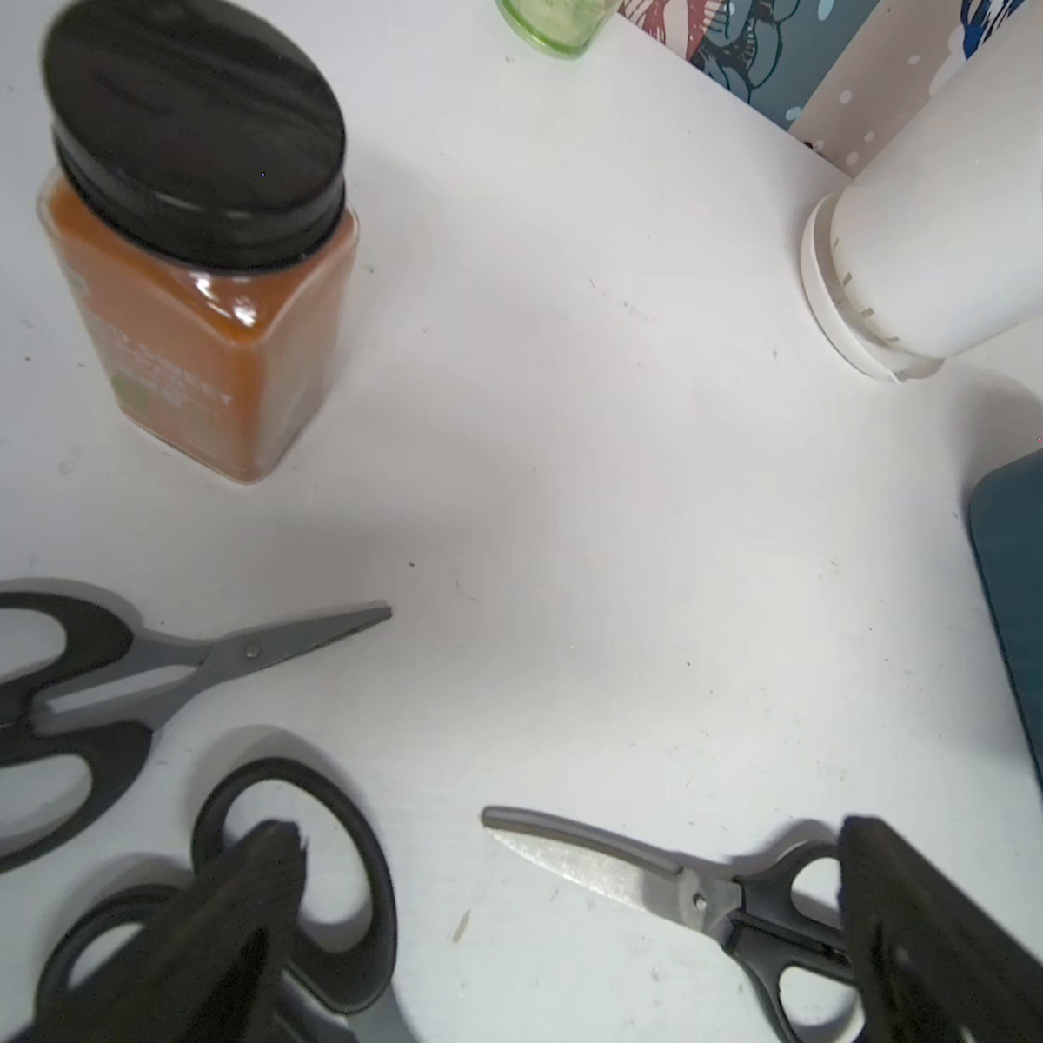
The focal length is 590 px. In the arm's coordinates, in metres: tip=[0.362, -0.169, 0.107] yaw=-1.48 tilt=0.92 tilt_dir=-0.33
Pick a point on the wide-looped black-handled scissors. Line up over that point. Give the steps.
Wide-looped black-handled scissors: at (104, 733)
Going straight down, the gripper lands at: (420, 792)
Offset right in the picture ≈ -0.080 m
Offset up in the picture ≈ 0.015 m
Picture right, in the arm's axes = (cos(yaw), sin(yaw)) = (cos(-1.48), sin(-1.48)) = (0.091, -0.996)
Picture up, in the arm's axes = (-sin(yaw), cos(yaw)) = (0.996, 0.091)
Move = offset right × picture right + offset up × picture up = -0.080 × (0.091, -0.996) + 0.015 × (0.996, 0.091) = (0.008, 0.081) m
Target = tip + move = (0.362, -0.169) + (0.008, 0.081) = (0.370, -0.088) m
Length of the move = √(0.008² + 0.081²) = 0.081 m
Already lined up (within 0.02 m)? 0.081 ≥ 0.02, so no
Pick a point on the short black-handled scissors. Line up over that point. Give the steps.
Short black-handled scissors: at (741, 910)
Going straight down, the gripper lands at: (420, 792)
Offset right in the picture ≈ 0.117 m
Offset up in the picture ≈ -0.040 m
Picture right, in the arm's axes = (cos(yaw), sin(yaw)) = (cos(-1.48), sin(-1.48)) = (0.091, -0.996)
Picture up, in the arm's axes = (-sin(yaw), cos(yaw)) = (0.996, 0.091)
Move = offset right × picture right + offset up × picture up = 0.117 × (0.091, -0.996) + (-0.040) × (0.996, 0.091) = (-0.029, -0.120) m
Target = tip + move = (0.362, -0.169) + (-0.029, -0.120) = (0.333, -0.289) m
Length of the move = √((-0.029)² + (-0.120)²) = 0.123 m
Already lined up (within 0.02 m)? 0.123 ≥ 0.02, so no
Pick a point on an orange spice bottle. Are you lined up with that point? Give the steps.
Orange spice bottle: at (196, 219)
Going straight down, the gripper lands at: (420, 792)
Offset right in the picture ≈ -0.068 m
Offset up in the picture ≈ 0.087 m
Picture right, in the arm's axes = (cos(yaw), sin(yaw)) = (cos(-1.48), sin(-1.48)) = (0.091, -0.996)
Picture up, in the arm's axes = (-sin(yaw), cos(yaw)) = (0.996, 0.091)
Move = offset right × picture right + offset up × picture up = -0.068 × (0.091, -0.996) + 0.087 × (0.996, 0.091) = (0.080, 0.076) m
Target = tip + move = (0.362, -0.169) + (0.080, 0.076) = (0.442, -0.093) m
Length of the move = √(0.080² + 0.076²) = 0.110 m
Lined up (within 0.02 m)? 0.110 ≥ 0.02, so no
